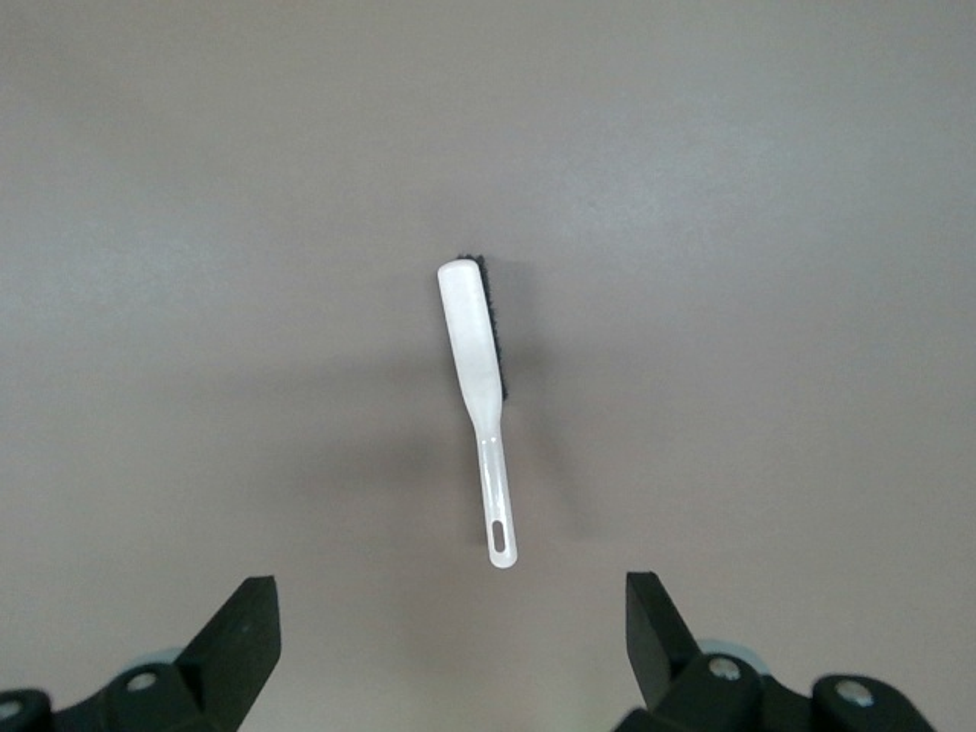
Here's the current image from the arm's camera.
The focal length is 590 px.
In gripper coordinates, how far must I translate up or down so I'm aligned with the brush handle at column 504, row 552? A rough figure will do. Move the gripper 0.14 m down.
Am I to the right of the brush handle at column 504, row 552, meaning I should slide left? no
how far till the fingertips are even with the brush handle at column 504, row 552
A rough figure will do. Estimated 0.34 m.
